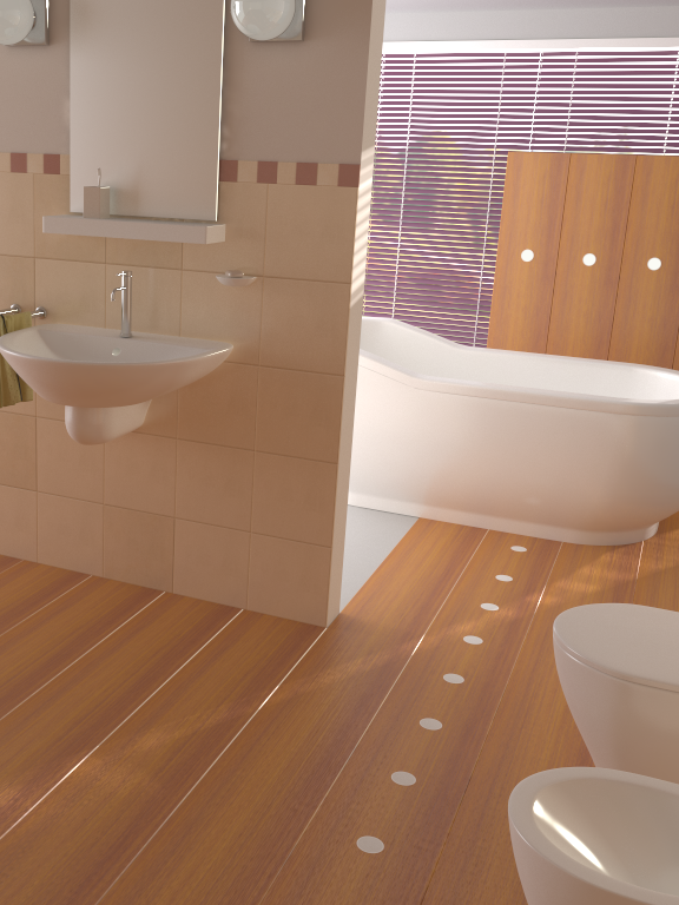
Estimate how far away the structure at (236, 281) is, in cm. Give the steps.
Endpoints: (215, 277), (255, 280)
True size ≈ 11.8 cm
Size in pixels = √((255 − 215)² + (280 − 277)²) = 40 px
Focal length ≈ 1050 px
Distance = focal length × true size ÷ size in pixels = 1050 × 11.8 ÷ 40 = 309.8 cm
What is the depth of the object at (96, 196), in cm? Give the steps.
Endpoints: (99, 168), (98, 218)
True size ≈ 15.2 cm
Size in pixels = √((99 − 98)² + (218 − 168)²) = 50 px
Distance = focal length × true size ÷ size in pixels = 1050 × 15.2 ÷ 50 = 319.2 cm
